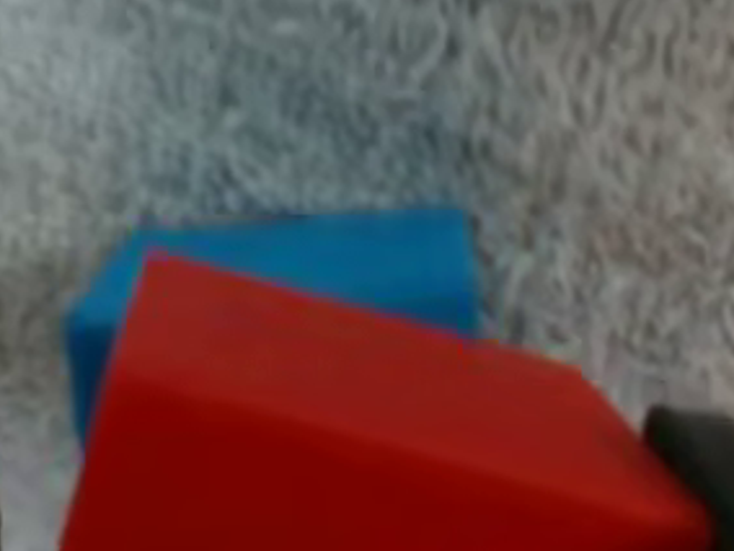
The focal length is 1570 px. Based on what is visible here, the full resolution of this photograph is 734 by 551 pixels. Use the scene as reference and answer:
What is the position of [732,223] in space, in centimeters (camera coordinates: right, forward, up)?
(4.1, 18.2, 0.6)

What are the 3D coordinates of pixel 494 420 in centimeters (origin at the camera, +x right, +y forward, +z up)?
(0.9, 11.6, -1.0)

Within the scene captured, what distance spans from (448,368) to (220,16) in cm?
6.7

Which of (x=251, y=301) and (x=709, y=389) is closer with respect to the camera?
(x=251, y=301)

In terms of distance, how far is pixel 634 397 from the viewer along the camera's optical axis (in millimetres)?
187

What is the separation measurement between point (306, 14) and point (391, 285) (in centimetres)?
3.8

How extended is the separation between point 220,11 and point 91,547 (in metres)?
0.09

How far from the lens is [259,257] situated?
170 mm

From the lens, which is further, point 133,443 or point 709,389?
point 709,389

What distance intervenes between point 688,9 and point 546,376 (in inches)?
2.30

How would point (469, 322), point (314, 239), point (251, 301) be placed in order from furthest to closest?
point (314, 239) → point (469, 322) → point (251, 301)

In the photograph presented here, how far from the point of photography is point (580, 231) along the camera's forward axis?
0.18 metres

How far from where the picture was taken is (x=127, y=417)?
0.10m

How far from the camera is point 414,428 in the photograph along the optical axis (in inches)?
4.23

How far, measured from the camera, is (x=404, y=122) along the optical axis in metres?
0.18

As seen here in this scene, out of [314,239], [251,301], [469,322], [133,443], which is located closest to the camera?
[133,443]

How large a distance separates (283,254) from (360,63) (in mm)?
25

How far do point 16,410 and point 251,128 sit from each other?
4.5 centimetres

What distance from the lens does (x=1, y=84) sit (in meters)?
0.18

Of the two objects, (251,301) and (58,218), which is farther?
(58,218)

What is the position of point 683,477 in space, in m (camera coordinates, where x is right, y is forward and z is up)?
(0.022, 0.116, -0.014)

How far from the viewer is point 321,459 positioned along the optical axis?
0.336 feet

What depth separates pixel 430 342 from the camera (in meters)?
0.13
